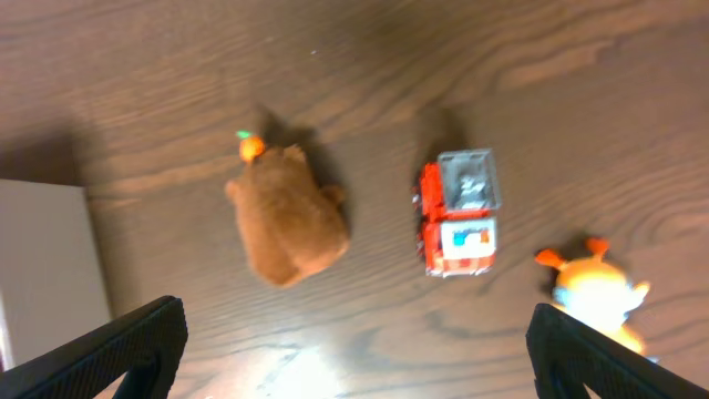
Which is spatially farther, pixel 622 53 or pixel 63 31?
pixel 63 31

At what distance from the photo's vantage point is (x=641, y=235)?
0.324 m

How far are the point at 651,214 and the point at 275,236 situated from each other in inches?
13.23

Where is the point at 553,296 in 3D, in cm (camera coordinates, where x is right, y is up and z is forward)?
(18.4, -9.0, 32.5)

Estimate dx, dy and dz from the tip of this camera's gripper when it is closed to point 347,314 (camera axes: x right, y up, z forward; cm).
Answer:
(-0.3, -7.3, 23.9)

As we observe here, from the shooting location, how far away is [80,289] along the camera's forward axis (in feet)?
0.997

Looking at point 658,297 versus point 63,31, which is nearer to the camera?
point 658,297

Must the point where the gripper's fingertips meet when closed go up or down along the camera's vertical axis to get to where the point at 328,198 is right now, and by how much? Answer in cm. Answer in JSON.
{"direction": "up", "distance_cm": 3.4}

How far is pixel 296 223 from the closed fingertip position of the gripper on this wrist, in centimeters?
17.6

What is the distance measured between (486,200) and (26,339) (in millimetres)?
335

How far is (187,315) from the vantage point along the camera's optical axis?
1.121 feet

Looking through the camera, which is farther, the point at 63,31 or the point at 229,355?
the point at 63,31

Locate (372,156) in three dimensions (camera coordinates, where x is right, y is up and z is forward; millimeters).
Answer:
(20, 39, 341)

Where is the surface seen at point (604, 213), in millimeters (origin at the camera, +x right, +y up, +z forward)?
(232, -14, 327)

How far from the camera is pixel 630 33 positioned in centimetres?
33.5

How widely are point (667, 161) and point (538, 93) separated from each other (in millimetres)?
131

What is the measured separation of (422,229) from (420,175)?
0.166 feet

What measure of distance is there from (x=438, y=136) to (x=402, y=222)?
0.286ft

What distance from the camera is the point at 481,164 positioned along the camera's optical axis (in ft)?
0.856

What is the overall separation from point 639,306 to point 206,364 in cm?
40.2

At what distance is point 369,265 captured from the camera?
335mm

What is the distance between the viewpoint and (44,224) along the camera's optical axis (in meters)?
0.291

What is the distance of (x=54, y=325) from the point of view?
0.270 metres

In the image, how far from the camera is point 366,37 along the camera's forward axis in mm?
347

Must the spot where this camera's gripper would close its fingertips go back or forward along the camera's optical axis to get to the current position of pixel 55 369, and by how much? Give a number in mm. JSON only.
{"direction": "back", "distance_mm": 34}
